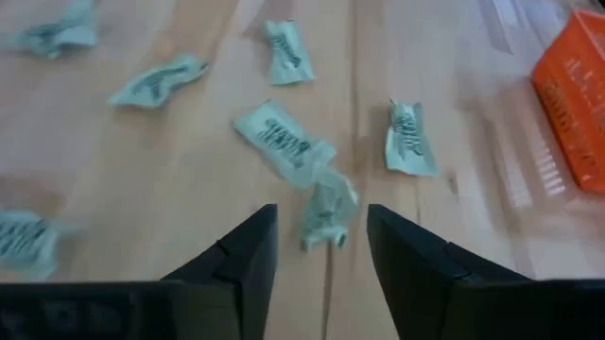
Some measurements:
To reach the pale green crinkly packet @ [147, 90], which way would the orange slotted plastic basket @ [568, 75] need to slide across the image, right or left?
left
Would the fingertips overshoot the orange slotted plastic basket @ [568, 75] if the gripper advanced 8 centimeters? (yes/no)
no
